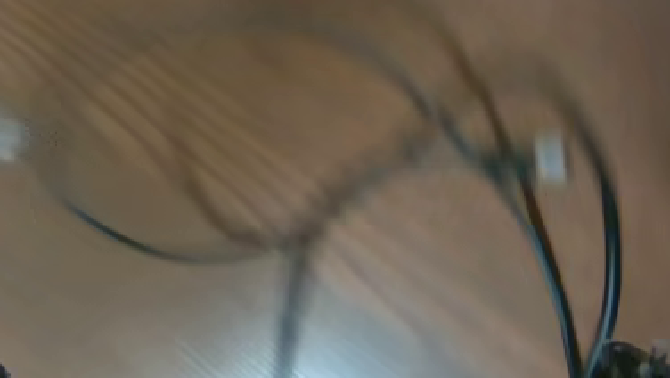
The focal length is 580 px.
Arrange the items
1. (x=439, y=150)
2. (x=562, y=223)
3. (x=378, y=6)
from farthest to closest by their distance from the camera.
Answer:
(x=378, y=6), (x=439, y=150), (x=562, y=223)

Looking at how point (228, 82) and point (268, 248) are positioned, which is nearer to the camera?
point (268, 248)

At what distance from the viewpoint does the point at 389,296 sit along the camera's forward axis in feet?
1.016

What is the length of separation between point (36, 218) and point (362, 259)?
0.805 feet

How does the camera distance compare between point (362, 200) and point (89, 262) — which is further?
point (89, 262)

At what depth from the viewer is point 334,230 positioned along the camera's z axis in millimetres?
325

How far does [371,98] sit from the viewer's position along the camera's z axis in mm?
330

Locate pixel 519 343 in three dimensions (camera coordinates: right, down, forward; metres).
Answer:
(0.088, 0.075, 0.286)

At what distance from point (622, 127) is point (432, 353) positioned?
14.3 cm

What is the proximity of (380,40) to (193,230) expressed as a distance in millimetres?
160

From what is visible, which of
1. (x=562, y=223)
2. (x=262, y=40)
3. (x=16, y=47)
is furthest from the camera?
(x=16, y=47)

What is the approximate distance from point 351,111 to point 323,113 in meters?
0.017

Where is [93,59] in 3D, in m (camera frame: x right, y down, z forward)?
(-0.174, -0.093, 0.403)

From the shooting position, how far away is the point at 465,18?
1.047 feet

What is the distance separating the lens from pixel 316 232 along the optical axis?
1.078 feet

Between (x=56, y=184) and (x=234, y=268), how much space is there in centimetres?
15.8

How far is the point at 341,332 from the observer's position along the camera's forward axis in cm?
31.5

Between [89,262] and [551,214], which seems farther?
[89,262]

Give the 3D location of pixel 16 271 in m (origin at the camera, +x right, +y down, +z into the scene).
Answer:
(-0.231, 0.060, 0.399)

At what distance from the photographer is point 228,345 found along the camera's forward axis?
1.102ft

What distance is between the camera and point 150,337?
354 millimetres

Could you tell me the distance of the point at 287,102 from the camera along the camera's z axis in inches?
13.65

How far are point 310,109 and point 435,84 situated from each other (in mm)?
72
